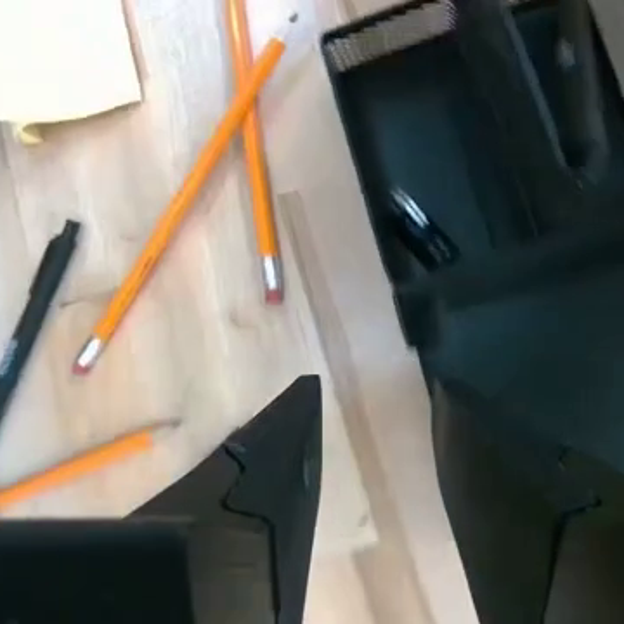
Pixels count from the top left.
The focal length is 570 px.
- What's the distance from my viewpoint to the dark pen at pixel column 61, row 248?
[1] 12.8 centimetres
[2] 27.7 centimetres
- [2]
